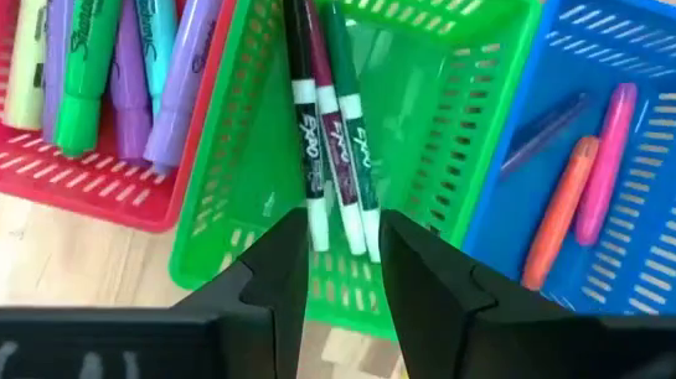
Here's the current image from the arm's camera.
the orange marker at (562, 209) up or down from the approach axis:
down
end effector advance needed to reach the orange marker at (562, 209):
9 centimeters
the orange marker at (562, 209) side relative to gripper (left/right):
right
